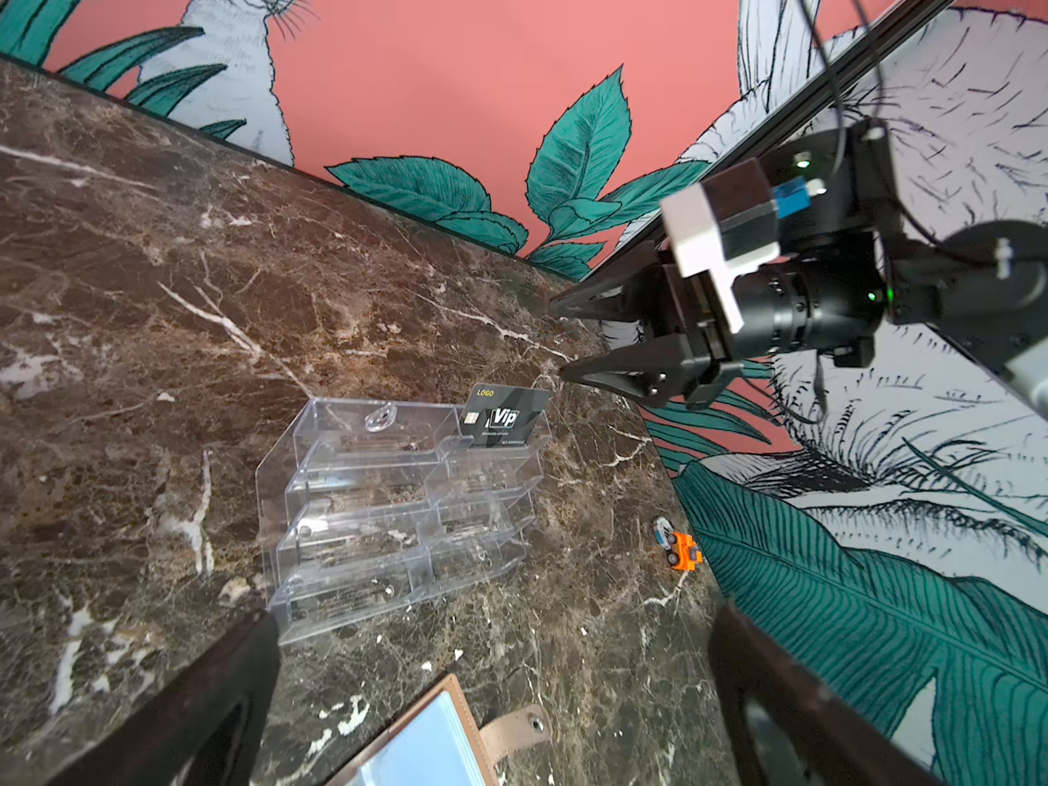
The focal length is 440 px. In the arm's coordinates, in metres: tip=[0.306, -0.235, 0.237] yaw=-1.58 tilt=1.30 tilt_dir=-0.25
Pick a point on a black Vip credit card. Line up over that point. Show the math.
Black Vip credit card: pixel (504, 411)
Spot straight below the gripper: (211, 736)
Offset right in the picture: about 0.109 m
Offset up in the picture: about 0.187 m
Picture right, in the arm's axes = (cos(yaw), sin(yaw)) = (cos(-1.58), sin(-1.58)) = (-0.009, -1.000)
Picture up, in the arm's axes = (-sin(yaw), cos(yaw)) = (1.000, -0.009)
Move = offset right * picture right + offset up * picture up = 0.109 * (-0.009, -1.000) + 0.187 * (1.000, -0.009) = (0.186, -0.111) m
New position = tip + move = (0.306, -0.235) + (0.186, -0.111) = (0.492, -0.346) m
Length of the move = sqrt(0.186^2 + (-0.111)^2) = 0.217 m
Already lined up (within 0.02 m)? 0.217 >= 0.02, so no
